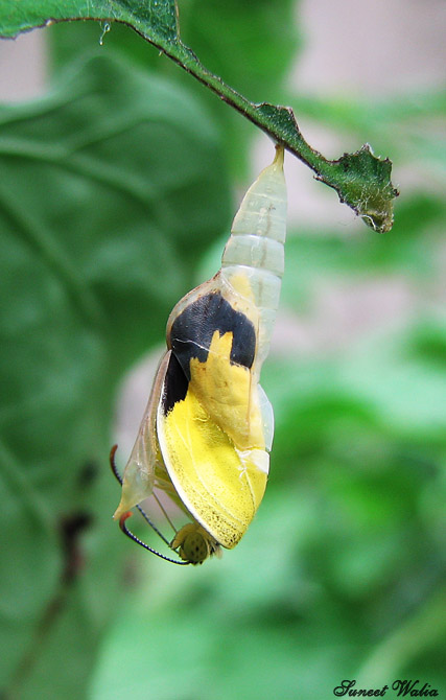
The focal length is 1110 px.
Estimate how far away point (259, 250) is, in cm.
8.4
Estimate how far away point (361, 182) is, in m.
0.072
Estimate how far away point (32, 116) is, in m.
0.089
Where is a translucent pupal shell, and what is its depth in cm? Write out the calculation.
Pixel: (218, 380)
Edge pixels: (190, 515), (278, 148)
Size in pixels = sqrt((278 - 190)^2 + (515 - 148)^2) = 377 px
Physical size ≈ 2.8 cm
Distance = focal length * physical size / size in pixels = 1110 * 2.8 / 377 = 8.2 cm
